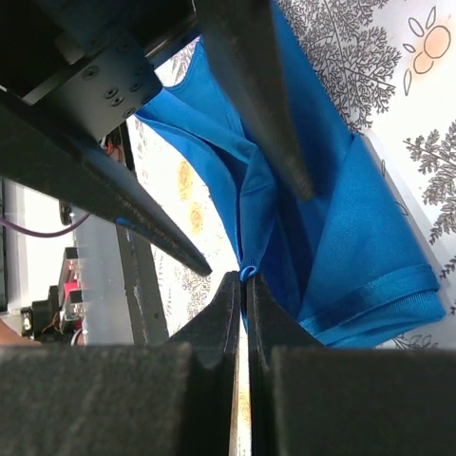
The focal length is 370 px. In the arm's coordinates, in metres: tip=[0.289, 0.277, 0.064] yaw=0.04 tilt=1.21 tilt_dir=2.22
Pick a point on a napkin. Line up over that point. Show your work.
Napkin: at (363, 228)
Where the gripper would land: (299, 275)
Error right in the image: about 0.030 m
Error up in the image: about 0.021 m
Image right, in the arm's axes = (cos(yaw), sin(yaw)) = (cos(0.04), sin(0.04)) = (0.999, 0.040)
Image up, in the arm's axes = (-sin(yaw), cos(yaw)) = (-0.040, 0.999)
Move = error right * image right + error up * image up = 0.030 * (0.999, 0.040) + 0.021 * (-0.040, 0.999) = (0.029, 0.022) m
Target = tip + move = (0.289, 0.277) + (0.029, 0.022) = (0.318, 0.299) m
Length of the move = sqrt(0.029^2 + 0.022^2) = 0.036 m
Lined up before the move (within 0.02 m)? 0.036 >= 0.02, so no
